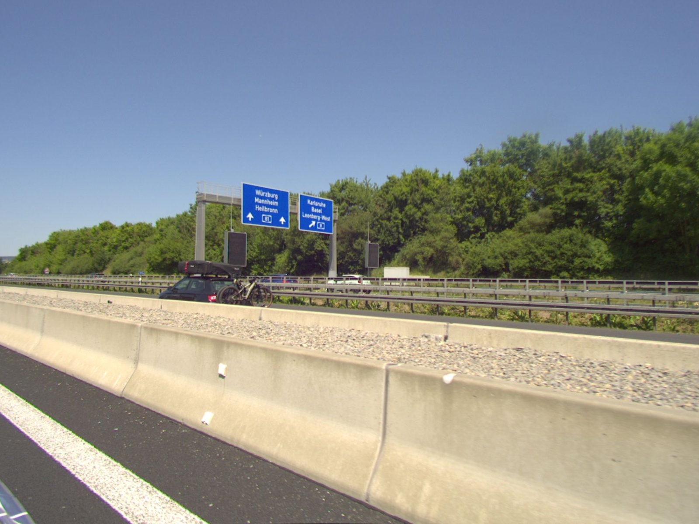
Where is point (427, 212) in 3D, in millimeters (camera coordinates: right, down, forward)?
(8197, -5099, 46251)

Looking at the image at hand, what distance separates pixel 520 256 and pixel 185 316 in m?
34.3

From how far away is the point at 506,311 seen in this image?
19.9 m

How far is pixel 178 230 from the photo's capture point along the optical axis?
77474 millimetres

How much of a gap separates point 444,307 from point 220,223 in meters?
53.8

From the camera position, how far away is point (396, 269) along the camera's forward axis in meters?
42.5

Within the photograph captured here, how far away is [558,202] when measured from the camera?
37.2 metres

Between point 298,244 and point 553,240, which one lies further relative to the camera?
point 298,244

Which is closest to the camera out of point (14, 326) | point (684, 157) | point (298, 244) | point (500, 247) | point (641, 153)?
point (14, 326)

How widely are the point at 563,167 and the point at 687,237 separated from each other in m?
12.0

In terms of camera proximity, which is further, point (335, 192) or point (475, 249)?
point (335, 192)

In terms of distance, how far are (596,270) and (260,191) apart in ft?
92.6

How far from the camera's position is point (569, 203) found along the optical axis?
38.2 m

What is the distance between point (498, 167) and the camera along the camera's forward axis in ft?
137

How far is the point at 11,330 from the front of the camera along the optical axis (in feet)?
26.7

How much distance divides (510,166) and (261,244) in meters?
32.2

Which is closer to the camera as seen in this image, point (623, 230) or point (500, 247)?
point (623, 230)

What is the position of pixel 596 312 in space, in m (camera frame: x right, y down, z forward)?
(8.66, 1.73, 15.79)

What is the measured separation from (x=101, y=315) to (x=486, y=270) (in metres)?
37.8

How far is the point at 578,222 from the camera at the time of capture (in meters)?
43.9

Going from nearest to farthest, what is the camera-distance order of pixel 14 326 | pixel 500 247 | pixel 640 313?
pixel 14 326 → pixel 640 313 → pixel 500 247

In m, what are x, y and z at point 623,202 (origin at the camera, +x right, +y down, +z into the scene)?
(21.22, -4.46, 34.89)

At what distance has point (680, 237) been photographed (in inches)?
1256
